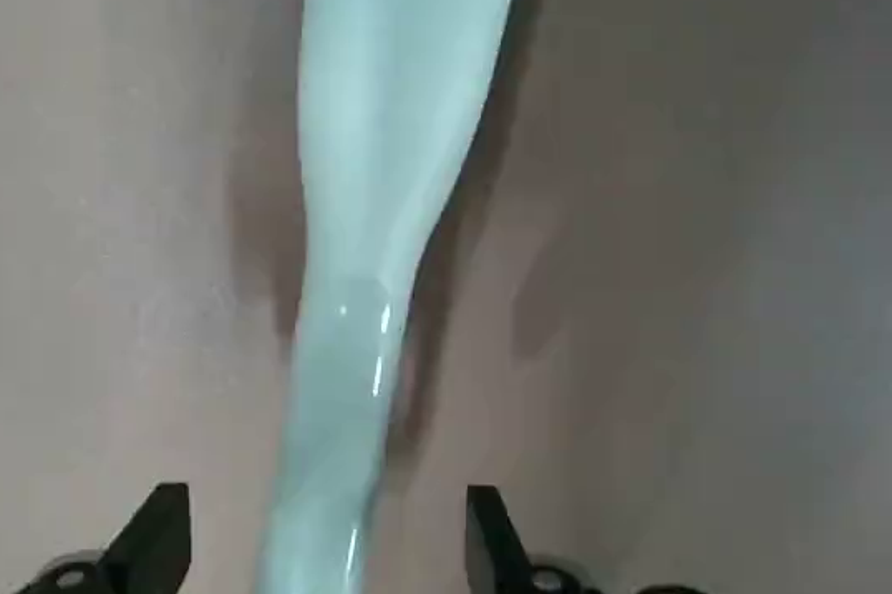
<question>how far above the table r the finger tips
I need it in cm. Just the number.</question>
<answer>5.2</answer>
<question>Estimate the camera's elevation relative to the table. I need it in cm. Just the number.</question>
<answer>17.9</answer>
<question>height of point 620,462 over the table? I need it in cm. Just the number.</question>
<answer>0.0</answer>
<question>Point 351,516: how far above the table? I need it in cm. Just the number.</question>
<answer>5.5</answer>
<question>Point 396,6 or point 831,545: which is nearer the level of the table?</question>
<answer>point 831,545</answer>
